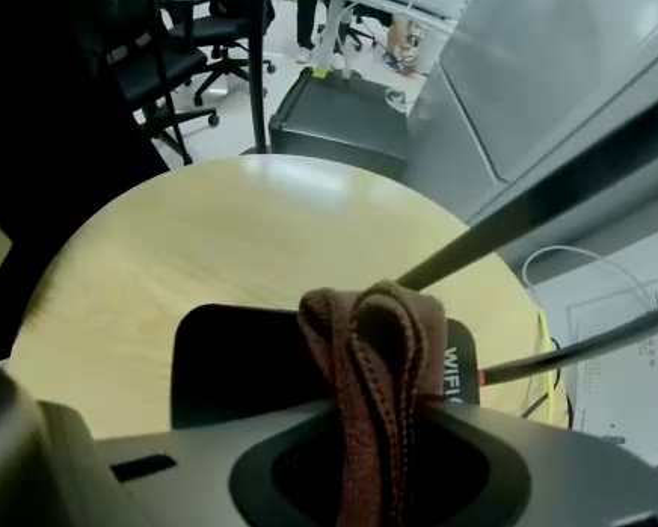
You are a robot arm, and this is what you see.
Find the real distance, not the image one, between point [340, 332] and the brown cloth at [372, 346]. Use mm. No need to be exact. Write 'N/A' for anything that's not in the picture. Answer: 14
